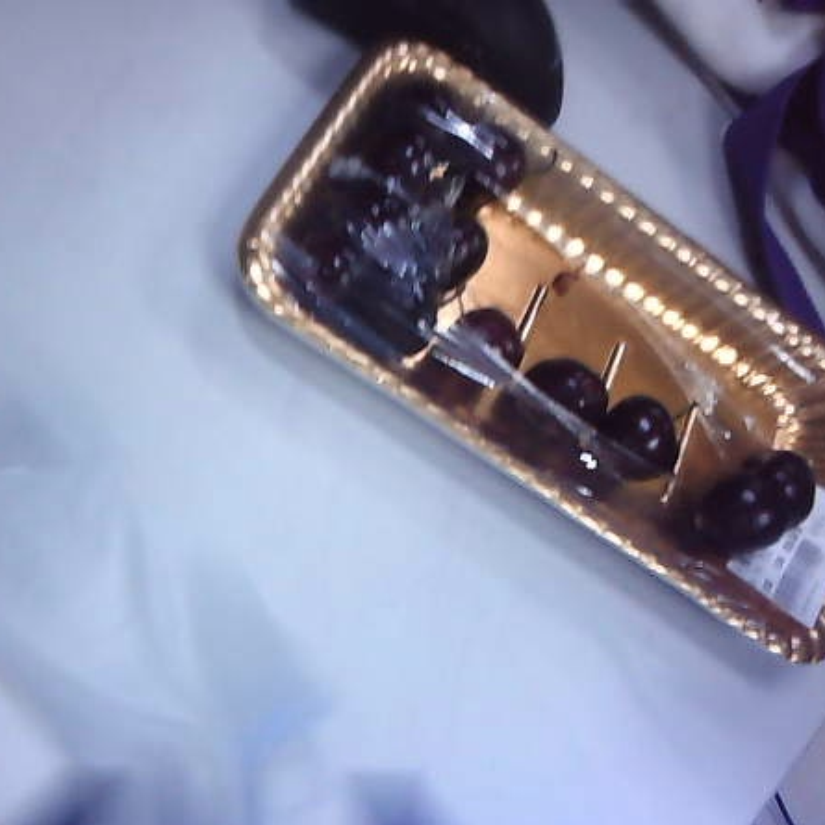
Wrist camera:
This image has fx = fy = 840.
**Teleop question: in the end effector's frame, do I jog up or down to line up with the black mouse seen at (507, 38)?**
up

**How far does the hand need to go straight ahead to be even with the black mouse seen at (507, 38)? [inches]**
10.8

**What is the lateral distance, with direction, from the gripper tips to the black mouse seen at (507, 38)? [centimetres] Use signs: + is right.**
7.5

